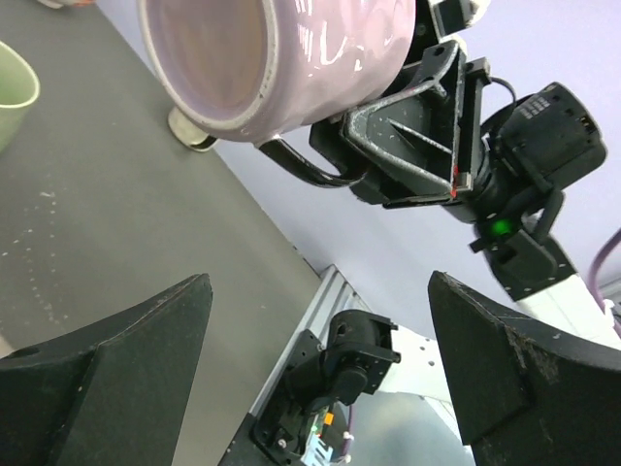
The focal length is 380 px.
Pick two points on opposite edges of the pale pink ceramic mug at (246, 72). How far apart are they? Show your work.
True size ≈ 10.2 cm
Opposite edges: (156, 72), (397, 72)
Apparent size = 397 − 156 = 241 px
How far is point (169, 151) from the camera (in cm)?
57.2
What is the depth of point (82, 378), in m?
0.07
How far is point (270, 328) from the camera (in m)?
0.53
